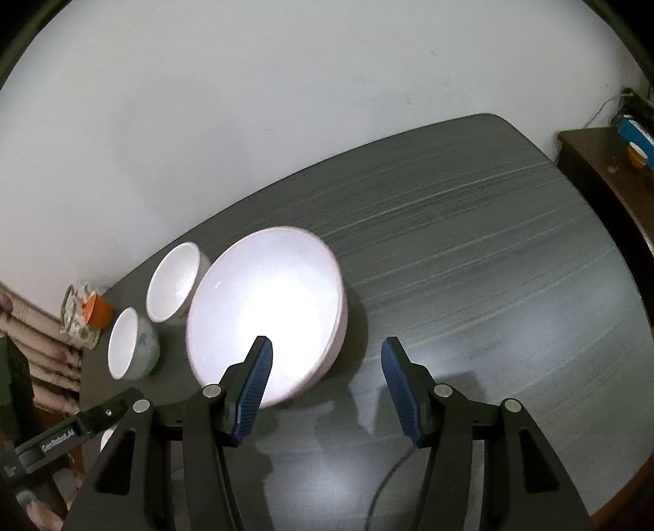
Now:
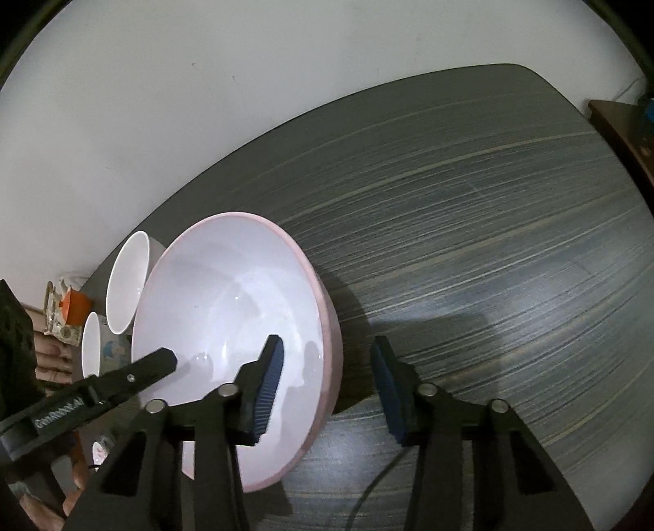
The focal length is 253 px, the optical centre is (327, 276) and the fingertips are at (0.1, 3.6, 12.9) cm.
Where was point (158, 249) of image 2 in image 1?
[207, 257]
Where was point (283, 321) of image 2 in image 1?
[310, 320]
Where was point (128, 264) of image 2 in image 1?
[171, 268]
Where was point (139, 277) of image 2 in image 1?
[182, 279]
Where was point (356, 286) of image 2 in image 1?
[361, 294]
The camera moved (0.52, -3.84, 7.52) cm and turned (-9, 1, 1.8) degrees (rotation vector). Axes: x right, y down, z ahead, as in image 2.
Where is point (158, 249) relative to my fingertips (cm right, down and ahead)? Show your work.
In image 1: (207, 257)
Lens distortion: too large to triangulate
Depth by eye ≈ 20.2 cm
Right of the camera ≈ -16.1 cm
Down from the camera ≈ -2.6 cm
From the fingertips = (right, down, depth) − fingertips = (-16.1, -2.6, 20.2) − (0.1, 3.6, 12.9) = (-16.2, -6.2, 7.3) cm
Between the fingers? no
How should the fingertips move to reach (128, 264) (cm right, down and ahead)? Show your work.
In image 1: (171, 268)
Lens distortion: too large to triangulate
Depth by eye ≈ 23.7 cm
Right of the camera ≈ -24.1 cm
Down from the camera ≈ -1.5 cm
From the fingertips = (right, down, depth) − fingertips = (-24.1, -1.5, 23.7) − (0.1, 3.6, 12.9) = (-24.2, -5.1, 10.8) cm
Between the fingers? no
